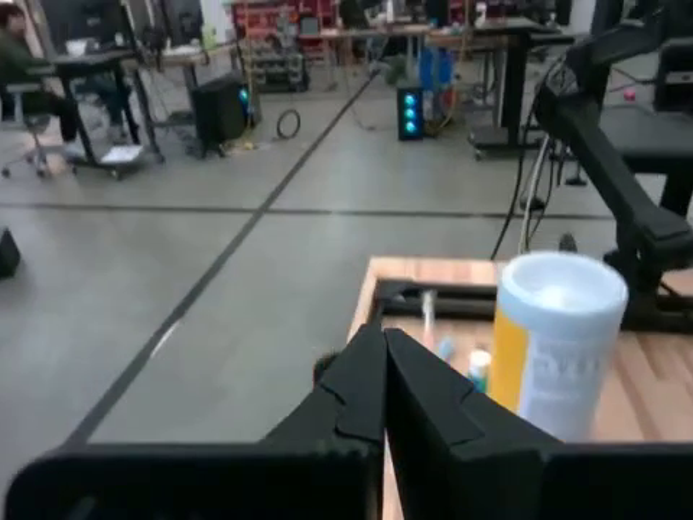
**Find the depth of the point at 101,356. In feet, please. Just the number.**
6.6

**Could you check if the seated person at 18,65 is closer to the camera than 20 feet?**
Yep.

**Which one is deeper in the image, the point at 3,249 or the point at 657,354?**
point at 3,249

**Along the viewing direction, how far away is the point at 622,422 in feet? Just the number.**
1.8

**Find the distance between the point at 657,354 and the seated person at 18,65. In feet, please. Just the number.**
15.1

